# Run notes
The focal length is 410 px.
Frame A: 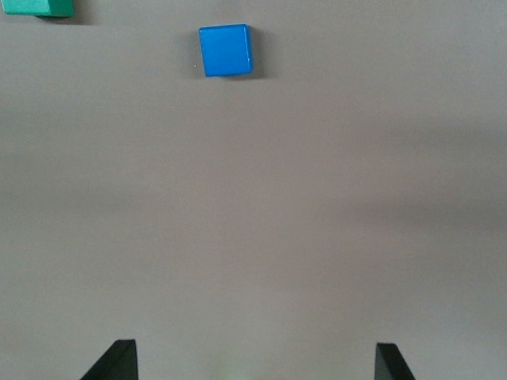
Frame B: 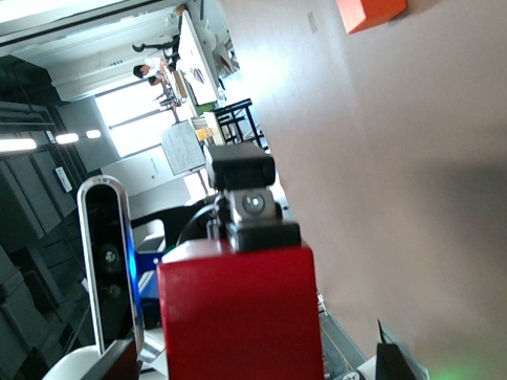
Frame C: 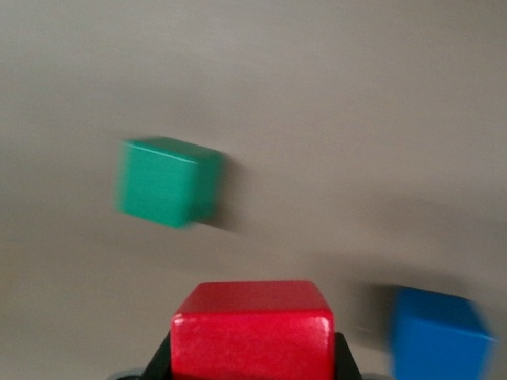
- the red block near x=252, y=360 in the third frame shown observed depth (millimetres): 128
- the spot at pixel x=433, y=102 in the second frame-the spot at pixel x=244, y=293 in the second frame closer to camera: spot at pixel x=244, y=293 in the second frame
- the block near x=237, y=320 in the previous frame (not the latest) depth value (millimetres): 138
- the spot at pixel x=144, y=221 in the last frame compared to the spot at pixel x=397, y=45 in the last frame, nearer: spot at pixel x=397, y=45 in the last frame
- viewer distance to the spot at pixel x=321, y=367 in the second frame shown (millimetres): 138
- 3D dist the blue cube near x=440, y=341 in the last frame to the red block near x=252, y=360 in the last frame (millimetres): 153
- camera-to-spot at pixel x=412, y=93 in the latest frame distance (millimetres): 252
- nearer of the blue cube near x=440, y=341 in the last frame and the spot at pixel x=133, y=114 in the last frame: blue cube near x=440, y=341 in the last frame
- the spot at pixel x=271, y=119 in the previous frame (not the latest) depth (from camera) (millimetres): 1109
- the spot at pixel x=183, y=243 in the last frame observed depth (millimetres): 318
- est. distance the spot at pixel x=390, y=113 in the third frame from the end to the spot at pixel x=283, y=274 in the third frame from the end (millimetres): 266
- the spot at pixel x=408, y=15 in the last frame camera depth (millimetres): 245
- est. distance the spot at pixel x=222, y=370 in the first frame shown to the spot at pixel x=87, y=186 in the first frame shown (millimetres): 361
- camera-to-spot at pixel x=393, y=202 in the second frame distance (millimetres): 576
